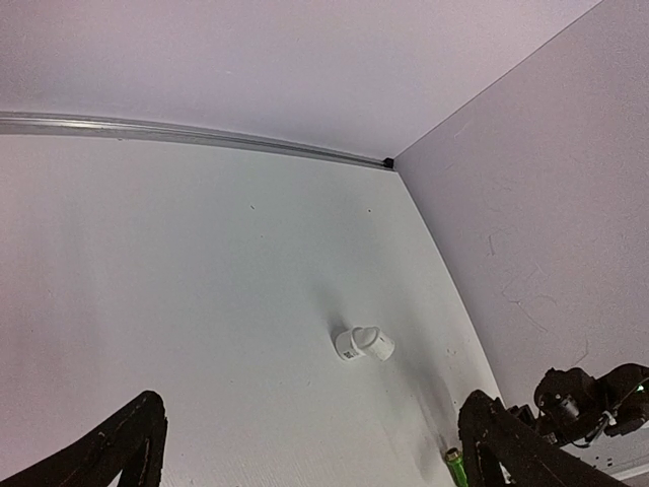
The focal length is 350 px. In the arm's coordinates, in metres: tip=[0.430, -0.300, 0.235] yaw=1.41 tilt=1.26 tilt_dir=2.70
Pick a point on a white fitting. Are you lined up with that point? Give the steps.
White fitting: pixel (363, 343)
Where the gripper would land if lowered straight down: (139, 438)
Error right in the picture: about 0.220 m
Error up in the picture: about 0.140 m
Picture right, in the arm's axes = (cos(yaw), sin(yaw)) = (cos(1.41), sin(1.41)) = (0.160, 0.987)
Picture up, in the arm's axes = (-sin(yaw), cos(yaw)) = (-0.987, 0.160)
Move = error right * picture right + error up * picture up = 0.220 * (0.160, 0.987) + 0.140 * (-0.987, 0.160) = (-0.103, 0.240) m
New position = tip + move = (0.430, -0.300) + (-0.103, 0.240) = (0.327, -0.060) m
Length of the move = sqrt((-0.103)^2 + 0.240^2) = 0.261 m
Lined up (within 0.02 m)? 0.261 >= 0.02, so no
